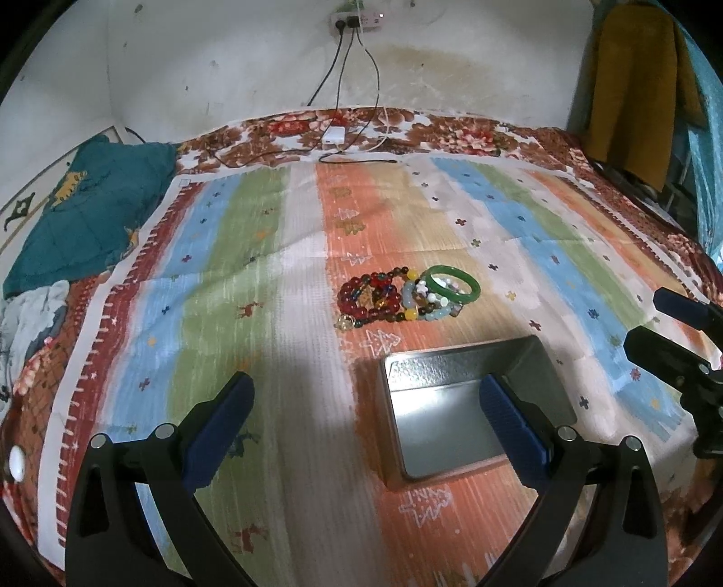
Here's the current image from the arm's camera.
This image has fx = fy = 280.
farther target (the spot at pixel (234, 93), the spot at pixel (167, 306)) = the spot at pixel (234, 93)
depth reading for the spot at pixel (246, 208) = 479 mm
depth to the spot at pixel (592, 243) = 454 mm
